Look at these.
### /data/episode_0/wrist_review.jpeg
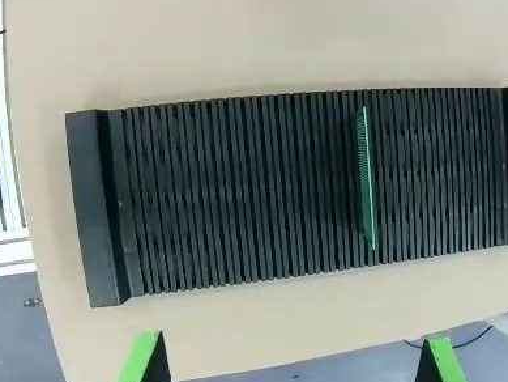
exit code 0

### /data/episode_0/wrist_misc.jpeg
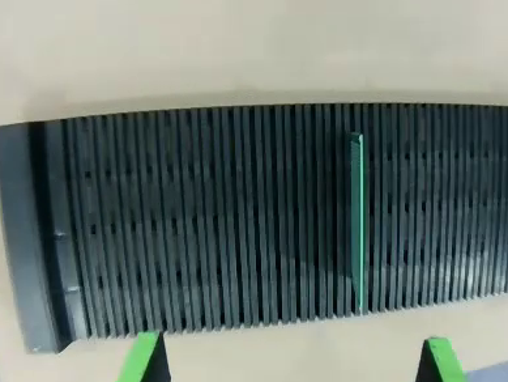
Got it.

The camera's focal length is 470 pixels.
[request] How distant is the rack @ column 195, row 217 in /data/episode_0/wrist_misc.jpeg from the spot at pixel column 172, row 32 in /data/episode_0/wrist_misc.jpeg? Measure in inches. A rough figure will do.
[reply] 6 inches
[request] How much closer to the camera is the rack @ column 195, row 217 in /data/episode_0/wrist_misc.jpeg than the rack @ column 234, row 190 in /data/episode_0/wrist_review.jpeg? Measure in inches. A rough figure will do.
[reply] 3 inches
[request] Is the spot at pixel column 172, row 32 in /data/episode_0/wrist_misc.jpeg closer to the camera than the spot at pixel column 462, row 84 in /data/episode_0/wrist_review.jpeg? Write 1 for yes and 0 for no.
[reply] 1
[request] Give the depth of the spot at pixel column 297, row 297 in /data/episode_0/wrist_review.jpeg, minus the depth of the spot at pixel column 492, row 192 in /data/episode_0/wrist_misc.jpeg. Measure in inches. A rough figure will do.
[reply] 4 inches
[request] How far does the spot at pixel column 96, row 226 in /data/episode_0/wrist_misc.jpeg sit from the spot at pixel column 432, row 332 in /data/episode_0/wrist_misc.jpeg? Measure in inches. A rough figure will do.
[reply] 13 inches
